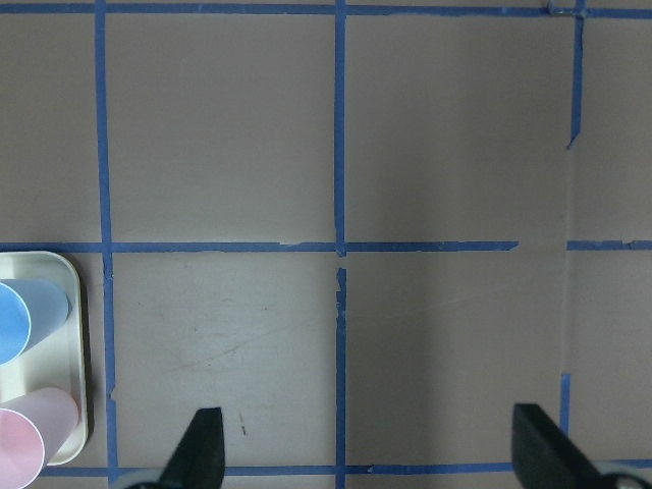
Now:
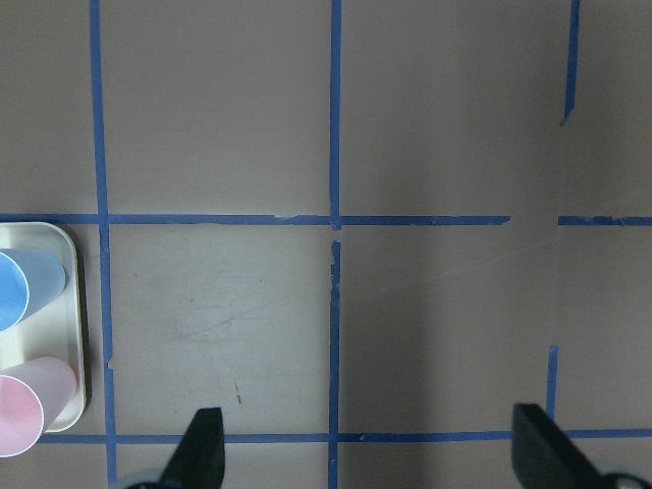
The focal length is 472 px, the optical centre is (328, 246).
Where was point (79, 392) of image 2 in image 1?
[81, 424]
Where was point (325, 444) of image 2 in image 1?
[332, 476]
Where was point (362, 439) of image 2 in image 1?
[370, 471]
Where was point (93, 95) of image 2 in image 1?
[97, 124]
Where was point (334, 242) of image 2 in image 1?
[340, 269]
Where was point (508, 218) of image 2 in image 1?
[516, 243]
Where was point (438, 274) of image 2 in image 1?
[446, 301]
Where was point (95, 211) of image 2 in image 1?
[98, 239]
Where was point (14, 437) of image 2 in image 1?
[14, 472]
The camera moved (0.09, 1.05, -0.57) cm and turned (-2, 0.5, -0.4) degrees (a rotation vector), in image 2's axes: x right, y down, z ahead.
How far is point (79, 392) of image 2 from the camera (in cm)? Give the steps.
Match in image 1: (81, 424)
Lens distortion: small
Corrected for the turn = (81, 424) rotated by (2, -0.5, 0.4) degrees = (78, 404)
Shift in y = 404 − 392 = 12 px
Pixels from centre = 404 − 246 = 158 px
Depth = (focal length × move down − pixels from centre × move ahead) / shift = (472 × 1.05 − 158 × (-0.57)) / 12 = (495.6 − (-90.06)) / 12 = 585.66 / 12 = 48.8 cm
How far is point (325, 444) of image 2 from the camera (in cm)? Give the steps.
Match in image 1: (332, 476)
Lens distortion: small
Corrected for the turn = (332, 476) rotated by (2, -0.5, 0.4) degrees = (326, 456)
Shift in y = 456 − 444 = 12 px
Pixels from centre = 456 − 246 = 210 px
Depth = (focal length × move down − pixels from centre × move ahead) / shift = (472 × 1.05 − 210 × (-0.57)) / 12 = (495.6 − (-119.7)) / 12 = 615.3 / 12 = 51.3 cm
